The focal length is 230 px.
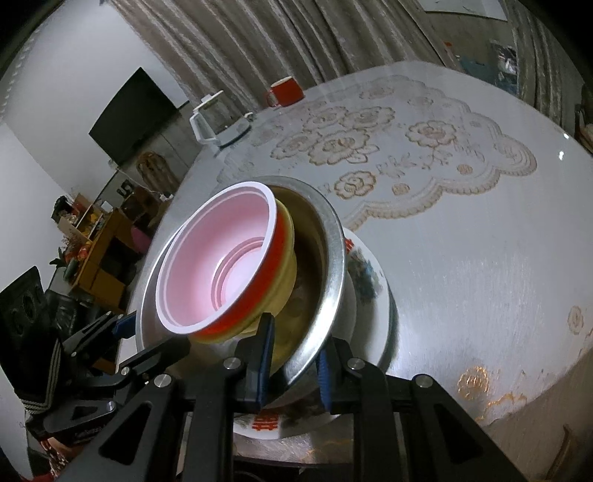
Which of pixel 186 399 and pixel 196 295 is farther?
pixel 196 295

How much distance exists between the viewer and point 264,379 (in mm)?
73

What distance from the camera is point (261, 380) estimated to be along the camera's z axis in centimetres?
7.1

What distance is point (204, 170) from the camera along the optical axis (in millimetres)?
614

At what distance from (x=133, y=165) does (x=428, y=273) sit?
2.72 meters

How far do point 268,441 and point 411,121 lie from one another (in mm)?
474

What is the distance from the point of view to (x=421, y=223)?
19.8cm

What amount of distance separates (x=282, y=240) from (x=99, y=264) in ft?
9.43

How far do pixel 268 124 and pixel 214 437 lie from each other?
697mm

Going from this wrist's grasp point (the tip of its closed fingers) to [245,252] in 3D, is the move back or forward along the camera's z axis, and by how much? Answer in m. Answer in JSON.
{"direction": "forward", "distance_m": 0.051}

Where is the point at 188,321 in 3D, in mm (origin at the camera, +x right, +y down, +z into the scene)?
(-73, 44, 145)

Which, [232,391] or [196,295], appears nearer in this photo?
[232,391]

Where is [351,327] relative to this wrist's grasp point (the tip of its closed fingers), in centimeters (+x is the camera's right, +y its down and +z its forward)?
(3.7, 0.7, 0.8)

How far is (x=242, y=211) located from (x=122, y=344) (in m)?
0.41

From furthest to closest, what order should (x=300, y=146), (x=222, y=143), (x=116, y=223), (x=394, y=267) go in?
1. (x=116, y=223)
2. (x=222, y=143)
3. (x=300, y=146)
4. (x=394, y=267)

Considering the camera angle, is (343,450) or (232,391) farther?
(343,450)

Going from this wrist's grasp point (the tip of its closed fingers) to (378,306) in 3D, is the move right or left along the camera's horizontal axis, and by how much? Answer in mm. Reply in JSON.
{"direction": "right", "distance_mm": 57}

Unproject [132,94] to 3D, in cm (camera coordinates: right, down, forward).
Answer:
(-145.7, -150.6, 128.0)

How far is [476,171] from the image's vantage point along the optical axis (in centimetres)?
19.1

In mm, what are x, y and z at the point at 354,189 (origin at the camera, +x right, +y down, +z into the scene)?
(79, -87, 268)

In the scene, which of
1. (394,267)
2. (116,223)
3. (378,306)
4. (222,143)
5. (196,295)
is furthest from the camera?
(116,223)

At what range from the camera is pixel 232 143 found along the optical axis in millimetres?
637

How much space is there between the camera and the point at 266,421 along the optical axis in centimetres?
12.9

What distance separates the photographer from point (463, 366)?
11.8cm

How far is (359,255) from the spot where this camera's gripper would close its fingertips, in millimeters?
75

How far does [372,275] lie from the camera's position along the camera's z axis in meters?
0.15

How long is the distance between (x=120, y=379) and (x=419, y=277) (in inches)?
9.18
